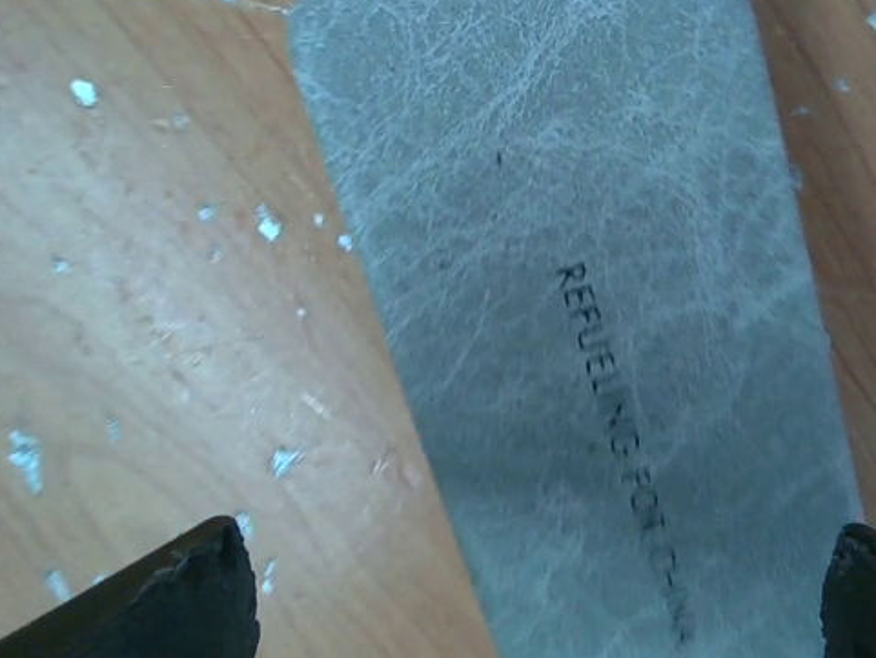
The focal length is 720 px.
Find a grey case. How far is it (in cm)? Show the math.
Position in the image: (536, 88)
Edge pixels: (406, 393), (813, 291)
Size in pixels = √((813 − 406)² + (393 − 291)²) = 420 px
True size ≈ 6.3 cm
Distance = focal length × true size / size in pixels = 720 × 6.3 / 420 = 10.8 cm
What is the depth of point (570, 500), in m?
0.11
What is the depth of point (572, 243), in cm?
10.4
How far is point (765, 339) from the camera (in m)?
0.11
